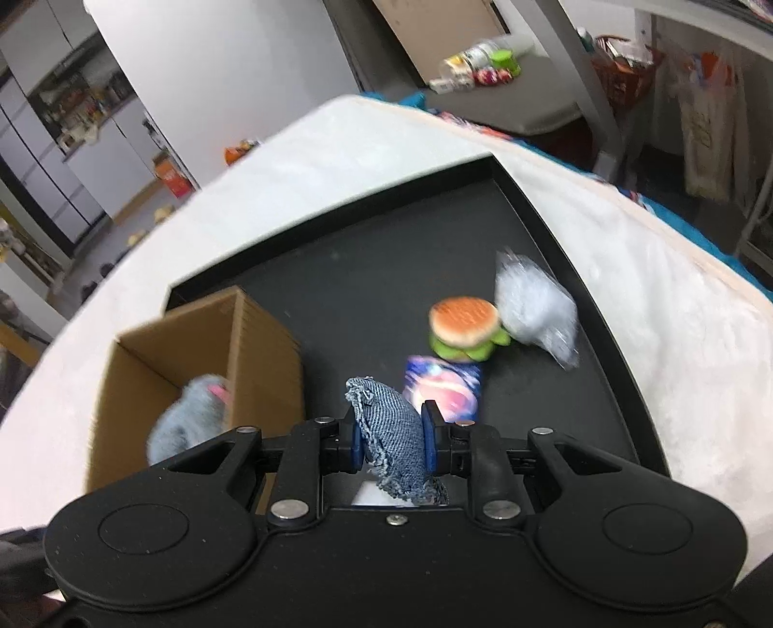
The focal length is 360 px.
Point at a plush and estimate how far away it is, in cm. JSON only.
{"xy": [186, 420], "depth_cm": 19.6}
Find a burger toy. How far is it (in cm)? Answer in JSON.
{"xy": [466, 326], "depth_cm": 21.9}
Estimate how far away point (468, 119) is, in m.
0.48
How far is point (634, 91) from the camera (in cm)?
36.5
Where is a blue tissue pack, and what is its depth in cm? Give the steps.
Position in the image: (446, 386)
Edges: (404, 382), (478, 396)
Size in the image = √((478 - 404)² + (396 - 382)²) = 75 px
Actual size ≈ 4.8 cm
Distance = focal length × actual size / size in the image = 360 × 4.8 / 75 = 23.0 cm
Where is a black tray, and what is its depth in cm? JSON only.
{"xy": [366, 285], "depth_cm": 30.7}
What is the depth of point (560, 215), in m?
0.28
